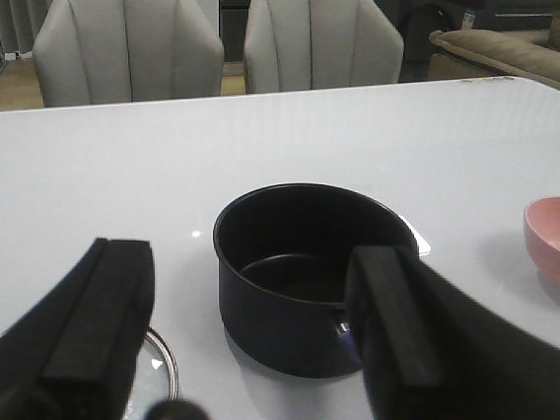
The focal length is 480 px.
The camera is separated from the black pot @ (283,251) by 0.504 metres.
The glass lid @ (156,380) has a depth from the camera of 0.381 metres.
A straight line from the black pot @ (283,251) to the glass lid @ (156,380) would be 0.180 metres long.
